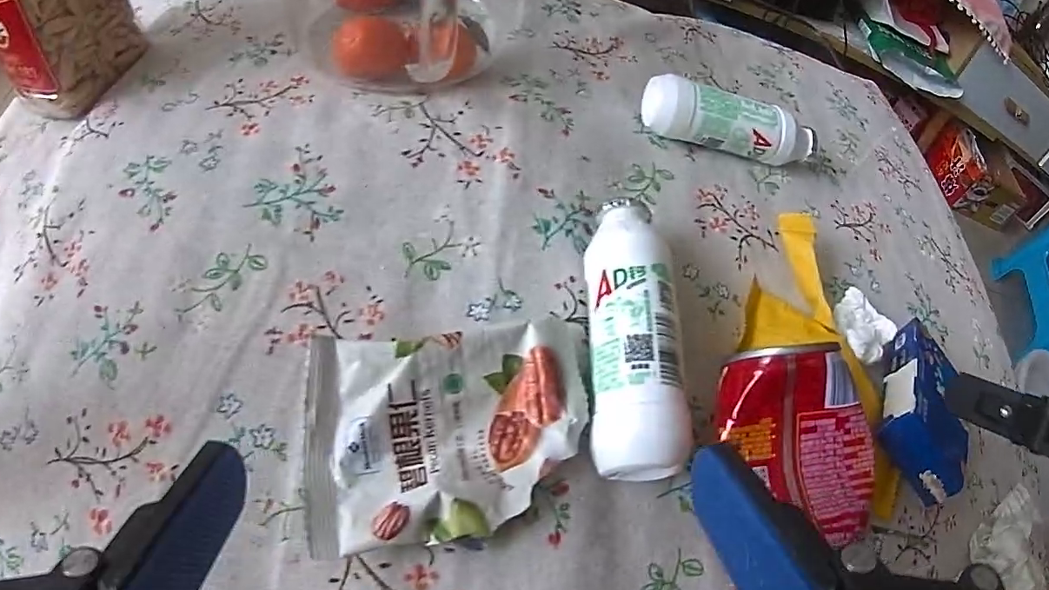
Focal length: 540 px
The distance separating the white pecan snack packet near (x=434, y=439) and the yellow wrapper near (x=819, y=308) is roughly 0.196 m.
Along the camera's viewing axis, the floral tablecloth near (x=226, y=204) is 0.230 m out.
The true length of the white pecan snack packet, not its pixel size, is 0.098 m.
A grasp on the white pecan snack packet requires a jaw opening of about 0.069 m.
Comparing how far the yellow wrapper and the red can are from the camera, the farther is the yellow wrapper.
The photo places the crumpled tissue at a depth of 0.223 m.
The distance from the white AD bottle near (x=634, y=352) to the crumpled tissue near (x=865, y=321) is 0.155 m.
